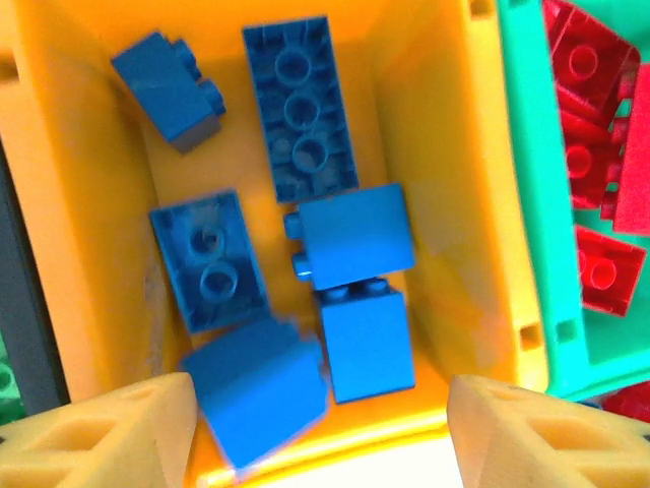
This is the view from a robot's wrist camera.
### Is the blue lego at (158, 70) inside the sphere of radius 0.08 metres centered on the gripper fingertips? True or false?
false

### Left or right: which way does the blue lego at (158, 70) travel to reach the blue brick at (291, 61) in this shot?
right

